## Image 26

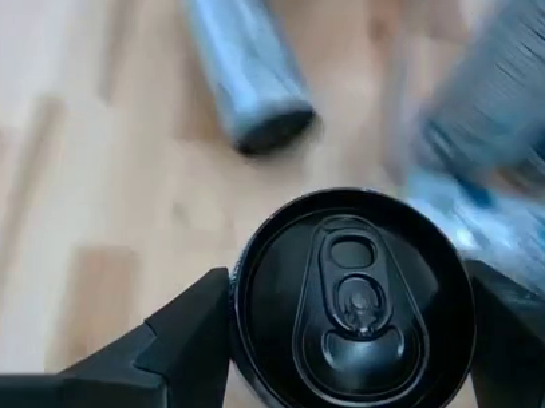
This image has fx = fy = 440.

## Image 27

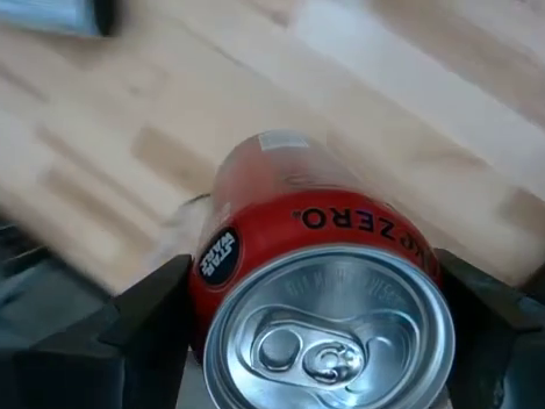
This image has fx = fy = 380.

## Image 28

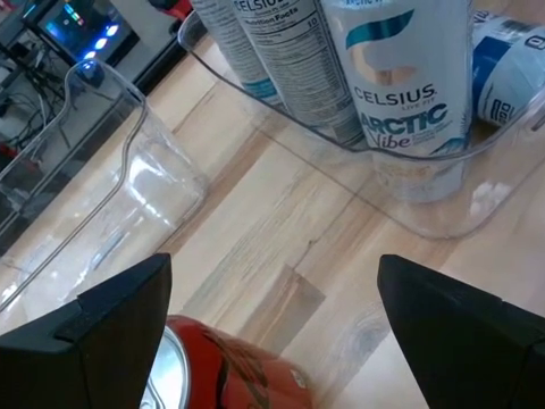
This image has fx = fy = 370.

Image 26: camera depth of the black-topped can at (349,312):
93mm
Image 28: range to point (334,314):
247mm
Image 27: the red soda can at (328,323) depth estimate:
75mm
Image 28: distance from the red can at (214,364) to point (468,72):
174mm
